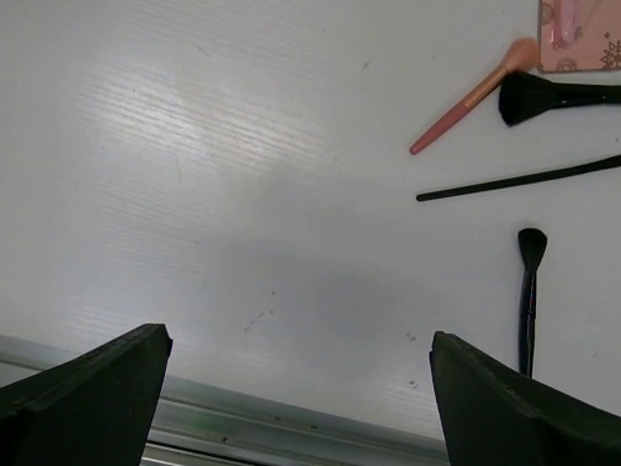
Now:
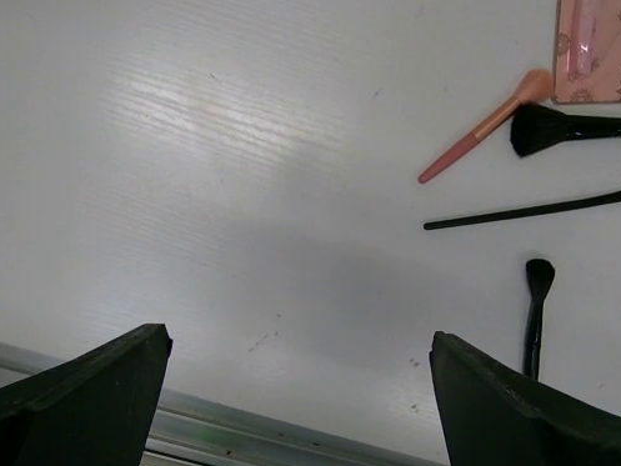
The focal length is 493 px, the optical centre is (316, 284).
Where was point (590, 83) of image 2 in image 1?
[574, 51]
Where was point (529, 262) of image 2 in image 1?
[521, 232]
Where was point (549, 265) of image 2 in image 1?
[541, 234]
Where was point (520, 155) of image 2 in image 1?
[509, 124]
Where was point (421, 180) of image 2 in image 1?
[413, 151]
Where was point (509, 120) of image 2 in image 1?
[497, 89]
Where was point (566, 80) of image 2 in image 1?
[551, 49]
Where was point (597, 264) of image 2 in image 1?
[587, 232]
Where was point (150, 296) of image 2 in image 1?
[140, 277]
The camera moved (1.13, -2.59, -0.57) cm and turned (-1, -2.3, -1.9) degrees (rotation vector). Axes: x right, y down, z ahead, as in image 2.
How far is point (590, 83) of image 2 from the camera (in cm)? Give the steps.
Same point in image 1: (574, 51)
Lens distortion: small
With the camera's turn undone = (574, 51) rotated by (1, 2.3, 1.9) degrees = (610, 44)
Shift in y = 44 − 83 = -39 px
Pixels from centre = 44 − 284 = -240 px
Depth = (focal length × move down − pixels from centre × move ahead) ÷ shift = (493 × (-2.59) − (-240) × (-0.57)) ÷ (-39) = (-1276.87 − 136.8) ÷ (-39) = -1413.67 ÷ (-39) = 36.2 cm
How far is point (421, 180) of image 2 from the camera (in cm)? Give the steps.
Same point in image 1: (413, 151)
Lens distortion: small
With the camera's turn undone = (413, 151) rotated by (1, 2.3, 1.9) degrees = (439, 144)
Shift in y = 144 − 180 = -36 px
Pixels from centre = 144 − 284 = -140 px
Depth = (focal length × move down − pixels from centre × move ahead) ÷ shift = (493 × (-2.59) − (-140) × (-0.57)) ÷ (-36) = (-1276.87 − 79.8) ÷ (-36) = -1356.67 ÷ (-36) = 37.7 cm
